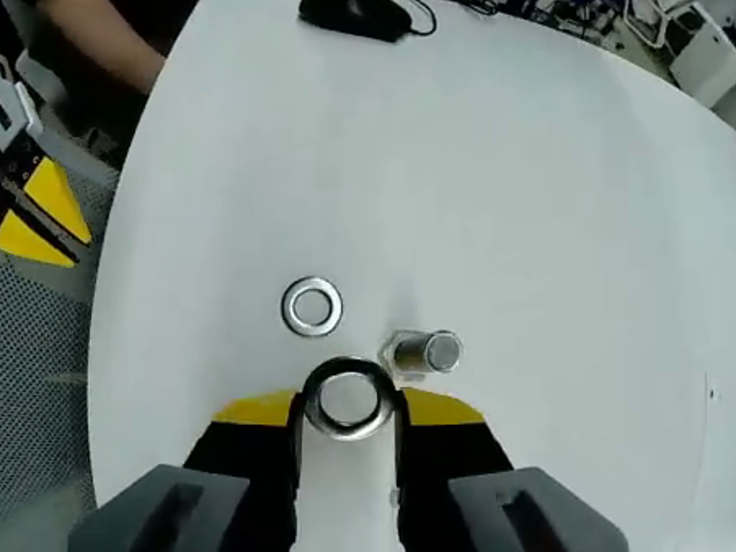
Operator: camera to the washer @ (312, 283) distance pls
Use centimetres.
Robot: Approximately 20.9 cm.
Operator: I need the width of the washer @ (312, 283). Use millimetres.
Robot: My estimate is 36 mm.
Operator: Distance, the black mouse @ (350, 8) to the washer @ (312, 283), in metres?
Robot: approx 0.260 m
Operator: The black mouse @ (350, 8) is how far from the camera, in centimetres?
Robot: Depth: 27.8 cm.
